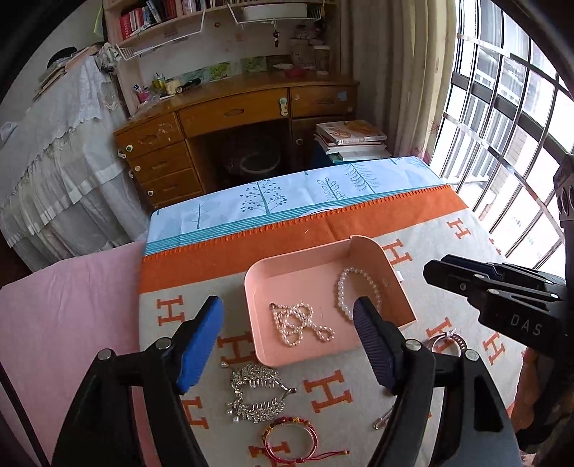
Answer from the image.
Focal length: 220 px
Prompt: When you look at this picture and think about how far things are from the camera, which would you say is nearer, the spot at pixel (197, 132) or the silver rhinestone leaf hair comb at (255, 392)? Use a full sentence.
Response: Between the spot at pixel (197, 132) and the silver rhinestone leaf hair comb at (255, 392), the one closer to the camera is the silver rhinestone leaf hair comb at (255, 392).

Prompt: How far are the pink open box at (262, 284) and the silver rhinestone leaf hair comb at (255, 392) from each other? No need to be exact. Use a full sentence.
Response: The vector from the pink open box at (262, 284) to the silver rhinestone leaf hair comb at (255, 392) has a length of 14 cm.

Prompt: The pink open box at (262, 284) — depth? No need to be exact. Use a full sentence.
Response: The pink open box at (262, 284) is at a depth of 30 cm.

Prompt: What is the direct line distance between the spot at pixel (274, 239) and the spot at pixel (291, 155)? No need to be exact. Use a full sentence.
Response: The actual distance between the spot at pixel (274, 239) and the spot at pixel (291, 155) is close to 86 cm.

